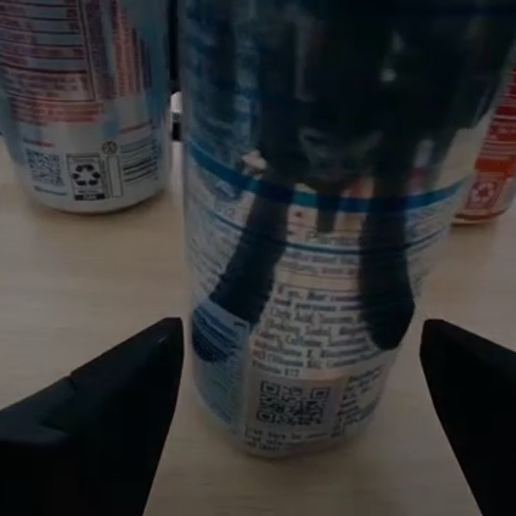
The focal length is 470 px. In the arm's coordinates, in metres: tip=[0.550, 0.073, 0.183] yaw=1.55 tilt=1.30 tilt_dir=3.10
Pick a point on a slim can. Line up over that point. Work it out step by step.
Slim can: pixel (338, 92)
Going straight down, the gripper lands at: (293, 416)
Offset right in the picture: about -0.006 m (measured parallel to the ground, though from here the point appears right of the landing spot)
Offset up in the picture: about -0.021 m (measured parallel to the ground, though from here the point appears above the landing spot)
Picture right, in the arm's axes = (cos(yaw), sin(yaw)) = (cos(1.55), sin(1.55)) = (0.021, 1.000)
Picture up, in the arm's axes = (-sin(yaw), cos(yaw)) = (-1.000, 0.021)
Move = offset right * picture right + offset up * picture up = -0.006 * (0.021, 1.000) + (-0.021) * (-1.000, 0.021) = (0.021, -0.006) m
Goal = tip + move = (0.550, 0.073) + (0.021, -0.006) = (0.571, 0.067) m
Length of the move = sqrt(0.021^2 + (-0.006)^2) = 0.022 m
Lined up before moving (within 0.02 m)? 0.022 >= 0.02, so no
